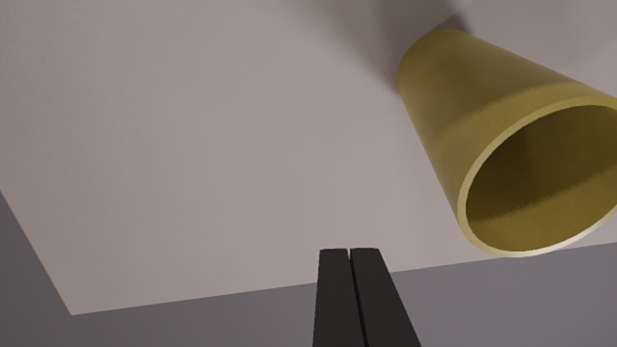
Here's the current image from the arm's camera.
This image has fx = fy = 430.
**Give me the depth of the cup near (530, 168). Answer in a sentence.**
The image puts the cup near (530, 168) at a depth of 191 millimeters.

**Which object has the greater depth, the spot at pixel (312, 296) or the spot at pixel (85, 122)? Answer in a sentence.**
Checking the spot at pixel (312, 296) against the spot at pixel (85, 122), the farther from the camera turns out to be the spot at pixel (312, 296).

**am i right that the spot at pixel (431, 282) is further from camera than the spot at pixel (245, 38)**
Yes.

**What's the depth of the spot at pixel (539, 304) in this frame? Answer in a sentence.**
From the viewpoint of this photo, the spot at pixel (539, 304) is 1612 millimeters away.

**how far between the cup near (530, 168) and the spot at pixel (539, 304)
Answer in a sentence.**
Going straight from the cup near (530, 168) to the spot at pixel (539, 304) covers 1683 millimeters.

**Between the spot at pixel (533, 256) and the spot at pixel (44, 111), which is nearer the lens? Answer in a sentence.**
For the spot at pixel (44, 111) versus the spot at pixel (533, 256), closer to the camera is the spot at pixel (44, 111).

